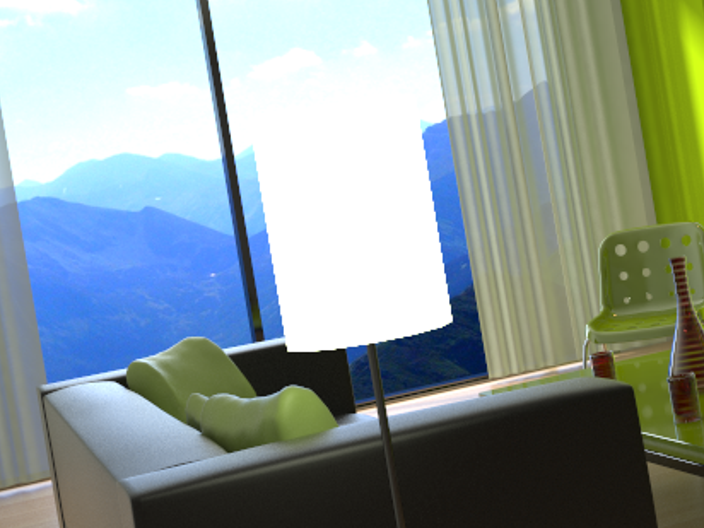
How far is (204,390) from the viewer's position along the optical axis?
4.93m

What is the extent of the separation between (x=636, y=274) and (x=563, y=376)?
3.29 feet

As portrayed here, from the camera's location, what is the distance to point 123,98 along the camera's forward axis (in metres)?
13.6

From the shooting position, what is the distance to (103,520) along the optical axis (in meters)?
3.50

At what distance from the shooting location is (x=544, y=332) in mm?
7839

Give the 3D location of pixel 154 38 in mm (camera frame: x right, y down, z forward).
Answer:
(-1736, -2004, 13643)

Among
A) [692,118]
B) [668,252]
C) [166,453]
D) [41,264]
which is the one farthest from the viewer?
[41,264]

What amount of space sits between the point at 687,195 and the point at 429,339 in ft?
20.8

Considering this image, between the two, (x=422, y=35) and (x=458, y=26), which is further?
(x=422, y=35)

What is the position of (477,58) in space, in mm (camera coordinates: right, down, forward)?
(643, -1055, 7750)

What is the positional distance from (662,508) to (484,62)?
3.66m

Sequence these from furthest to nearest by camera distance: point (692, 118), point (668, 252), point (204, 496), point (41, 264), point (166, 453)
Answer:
point (41, 264) → point (692, 118) → point (668, 252) → point (166, 453) → point (204, 496)

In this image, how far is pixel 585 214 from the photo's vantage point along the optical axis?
7.87m

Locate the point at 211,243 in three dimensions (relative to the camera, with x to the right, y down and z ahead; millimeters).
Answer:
(-1240, -190, 13771)

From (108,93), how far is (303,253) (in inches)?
445

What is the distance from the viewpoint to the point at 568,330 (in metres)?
7.86

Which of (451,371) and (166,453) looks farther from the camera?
(451,371)

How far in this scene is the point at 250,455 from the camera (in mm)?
2954

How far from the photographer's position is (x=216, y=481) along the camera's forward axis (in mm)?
2828

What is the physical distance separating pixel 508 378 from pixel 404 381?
6.11 meters

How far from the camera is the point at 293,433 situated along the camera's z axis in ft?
10.3

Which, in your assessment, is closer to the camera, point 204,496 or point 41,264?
point 204,496

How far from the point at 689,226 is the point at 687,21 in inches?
72.1
